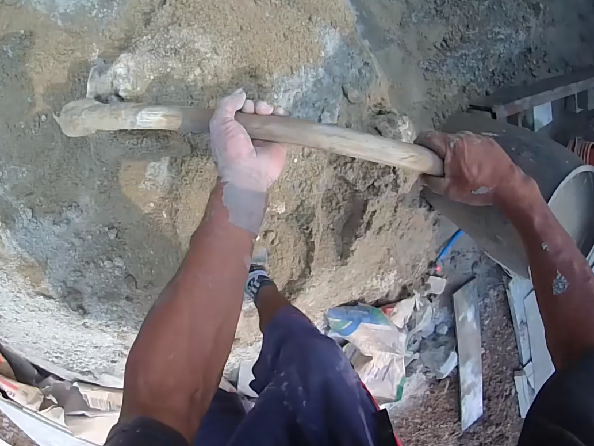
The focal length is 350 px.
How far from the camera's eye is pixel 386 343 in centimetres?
151.2

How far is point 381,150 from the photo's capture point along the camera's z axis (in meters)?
0.38

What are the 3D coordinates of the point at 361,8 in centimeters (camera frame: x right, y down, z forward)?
(28.5, -80.3, 116.0)

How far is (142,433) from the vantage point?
0.684 ft

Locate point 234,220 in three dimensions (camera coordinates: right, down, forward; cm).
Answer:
(-6.3, -0.2, 35.3)

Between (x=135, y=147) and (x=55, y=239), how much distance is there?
0.49 metres

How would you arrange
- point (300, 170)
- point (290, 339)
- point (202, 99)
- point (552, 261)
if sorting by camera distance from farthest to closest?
point (300, 170)
point (290, 339)
point (202, 99)
point (552, 261)

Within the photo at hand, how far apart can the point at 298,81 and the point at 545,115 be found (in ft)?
4.82

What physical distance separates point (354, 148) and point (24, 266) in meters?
0.85

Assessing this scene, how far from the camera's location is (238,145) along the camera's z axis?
1.209ft

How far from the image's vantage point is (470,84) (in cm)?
135.8

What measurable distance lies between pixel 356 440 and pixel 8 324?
51.05 inches

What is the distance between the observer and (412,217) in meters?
1.47

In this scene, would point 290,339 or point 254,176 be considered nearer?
point 254,176

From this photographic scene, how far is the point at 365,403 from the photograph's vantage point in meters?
0.53

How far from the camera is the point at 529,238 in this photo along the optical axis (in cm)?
31.8

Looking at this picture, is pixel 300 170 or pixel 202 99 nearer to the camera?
pixel 202 99

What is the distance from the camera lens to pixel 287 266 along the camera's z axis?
1.05m

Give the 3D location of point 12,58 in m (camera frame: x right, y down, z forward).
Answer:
(-0.604, -0.371, 0.525)

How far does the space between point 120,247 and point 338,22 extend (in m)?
0.86

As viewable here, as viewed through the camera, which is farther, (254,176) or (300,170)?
(300,170)

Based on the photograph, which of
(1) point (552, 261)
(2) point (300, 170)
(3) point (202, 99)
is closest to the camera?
(1) point (552, 261)

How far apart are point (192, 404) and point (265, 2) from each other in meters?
0.81
